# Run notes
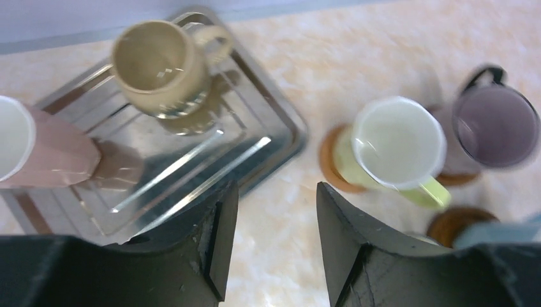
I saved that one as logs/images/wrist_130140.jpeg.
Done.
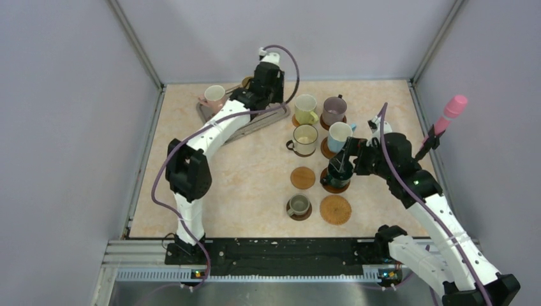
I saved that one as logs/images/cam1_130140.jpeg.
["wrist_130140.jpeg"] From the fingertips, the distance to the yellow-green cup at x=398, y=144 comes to 172 mm.
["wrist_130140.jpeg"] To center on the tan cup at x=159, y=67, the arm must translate left.
